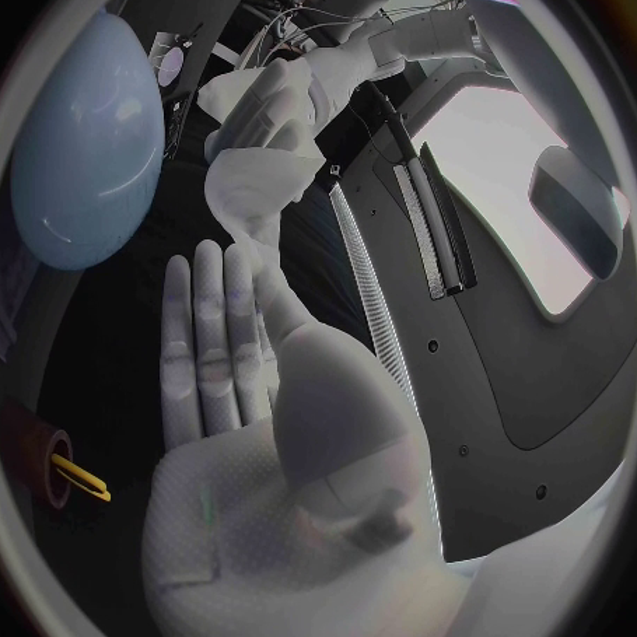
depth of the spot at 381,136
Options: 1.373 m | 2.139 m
2.139 m
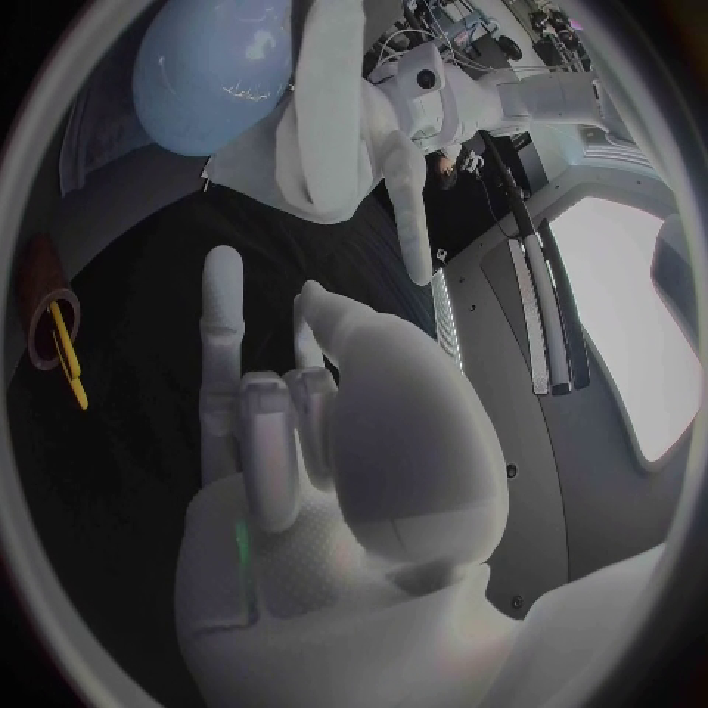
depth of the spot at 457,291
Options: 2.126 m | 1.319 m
2.126 m
